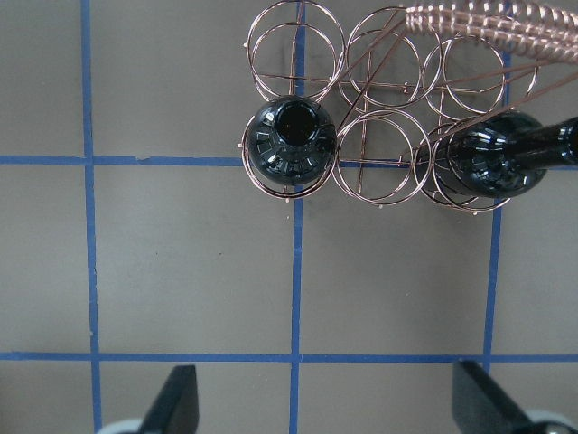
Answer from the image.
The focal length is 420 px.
From the lens, the spot at 484,400 is about 0.121 m away.
In this photo, of the spot at 174,407 and the spot at 178,174, the more distant one is the spot at 178,174.
The vector from the spot at 174,407 to the spot at 484,400 has a length of 0.089 m.
Relative to the camera, the spot at 534,229 sits at a depth of 0.503 m.
In this image, the depth of the spot at 441,216 is roughly 0.499 m.
The spot at 499,313 is at a depth of 0.514 m.
The spot at 154,18 is at a depth of 0.468 m.
